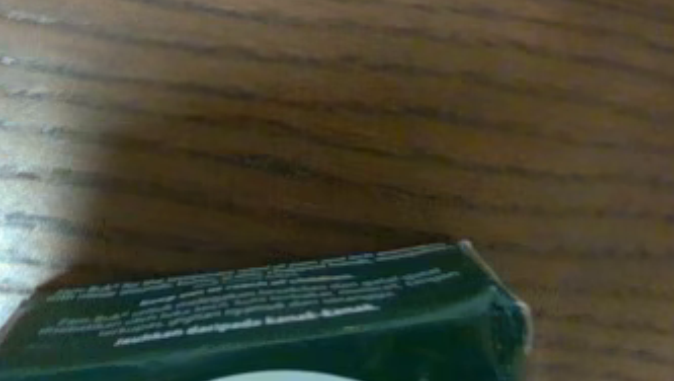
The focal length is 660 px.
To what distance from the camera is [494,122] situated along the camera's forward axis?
95 millimetres

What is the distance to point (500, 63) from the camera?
3.67 inches

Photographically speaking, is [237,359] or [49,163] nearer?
[237,359]

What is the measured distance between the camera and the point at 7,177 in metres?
0.086

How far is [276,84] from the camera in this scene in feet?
0.293

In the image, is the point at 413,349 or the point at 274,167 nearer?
the point at 413,349

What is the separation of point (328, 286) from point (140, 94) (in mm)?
36

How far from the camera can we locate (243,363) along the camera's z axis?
0.216ft

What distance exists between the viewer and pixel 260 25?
3.45 inches

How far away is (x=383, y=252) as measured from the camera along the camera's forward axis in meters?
0.095

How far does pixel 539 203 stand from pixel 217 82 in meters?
0.049

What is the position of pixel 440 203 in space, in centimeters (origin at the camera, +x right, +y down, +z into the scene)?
(1.4, 0.2, 9.6)

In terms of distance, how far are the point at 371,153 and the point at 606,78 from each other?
3.3cm

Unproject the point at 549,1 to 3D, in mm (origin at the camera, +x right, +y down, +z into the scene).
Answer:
(27, -25, 93)

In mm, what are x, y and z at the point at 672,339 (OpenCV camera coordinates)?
(52, 23, 107)

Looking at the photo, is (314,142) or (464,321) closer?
(464,321)

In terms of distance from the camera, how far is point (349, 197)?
9.4cm

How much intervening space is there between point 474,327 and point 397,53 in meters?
0.039

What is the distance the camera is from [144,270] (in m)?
0.092
